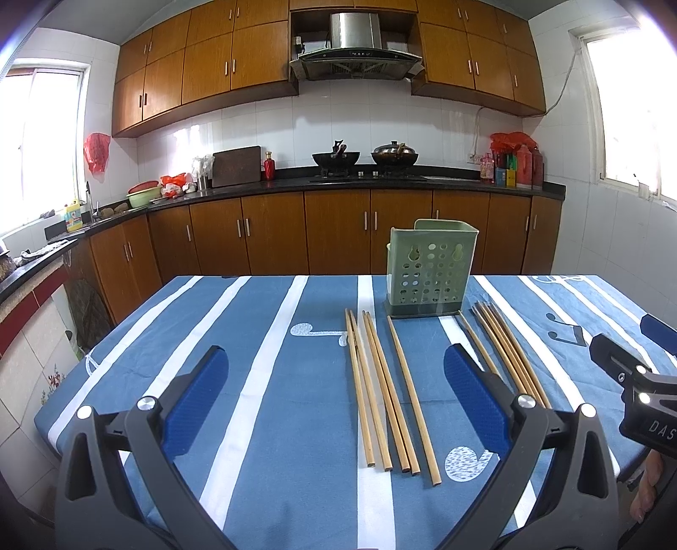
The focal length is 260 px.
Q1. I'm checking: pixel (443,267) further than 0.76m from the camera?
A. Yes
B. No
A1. B

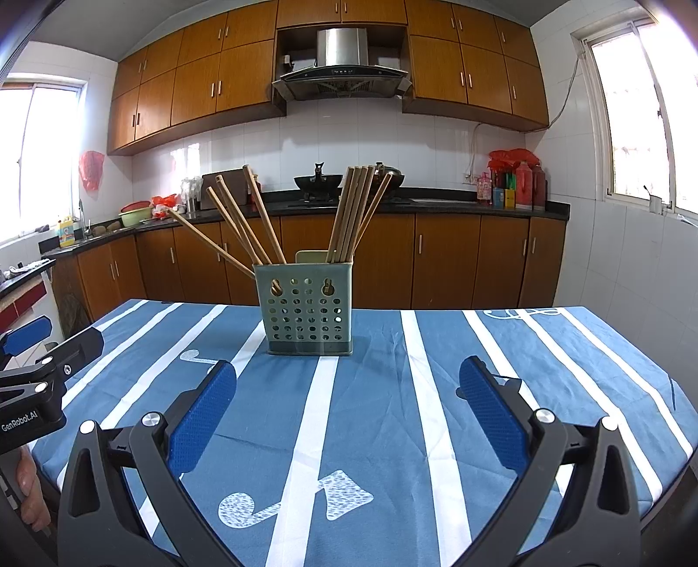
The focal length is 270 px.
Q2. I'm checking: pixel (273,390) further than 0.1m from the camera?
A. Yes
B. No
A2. A

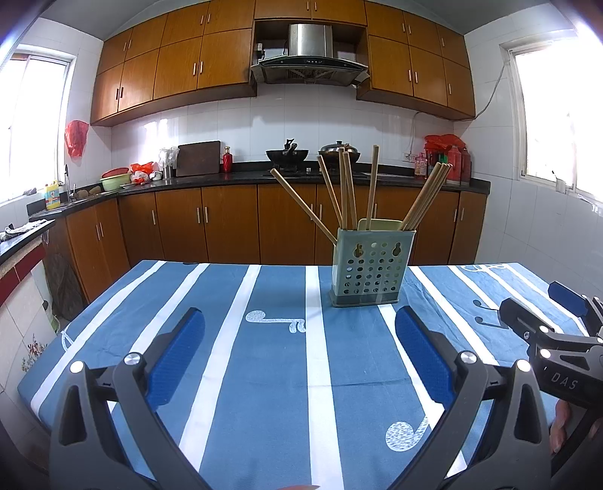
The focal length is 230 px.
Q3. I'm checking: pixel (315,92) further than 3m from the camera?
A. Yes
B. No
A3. B

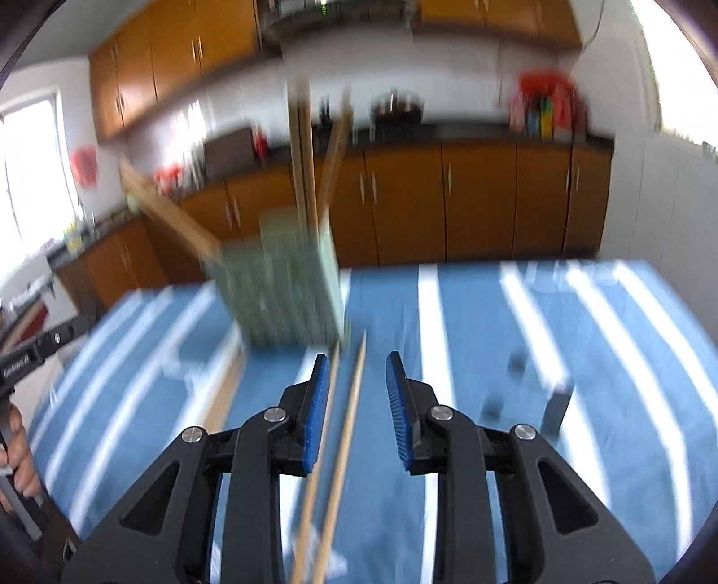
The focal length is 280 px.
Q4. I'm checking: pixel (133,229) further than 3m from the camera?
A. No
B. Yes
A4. A

